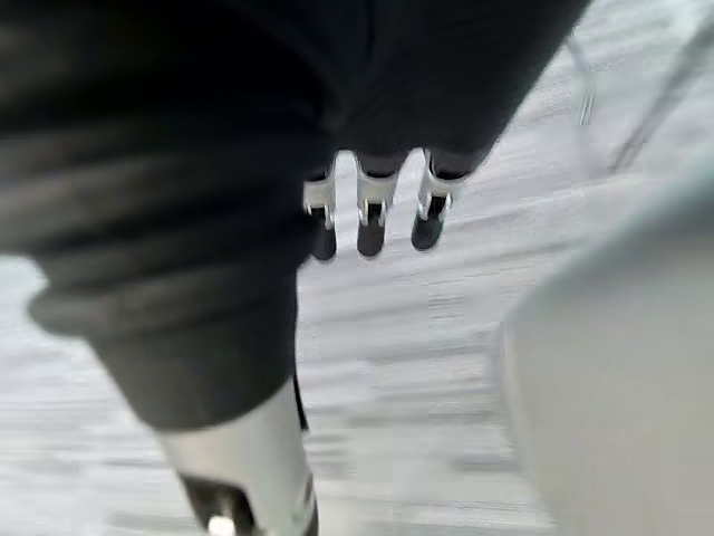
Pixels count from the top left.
1. What's the z-distance of point (x=522, y=250) from the camera in centimeters?
About 54.4cm from the camera.
2. what is distance of point (x=77, y=310) to the camera
Report lengths in centimeters.
5.0cm or so.
3. Compare the depth of point (x=203, y=350) and point (x=417, y=340); which is closer to the camera?
Point (x=203, y=350) is the nearer one.
4. quick q: point (x=644, y=77) under 20cm from the cam? Yes or no?
No.
5. Could you check if point (x=610, y=156) is closer to the camera than 70cm? Yes or no?
Yes.
6. Guess how far point (x=76, y=399) is from the lens. Report lengths in centimeters.
Point (x=76, y=399) sits about 84.7cm away.
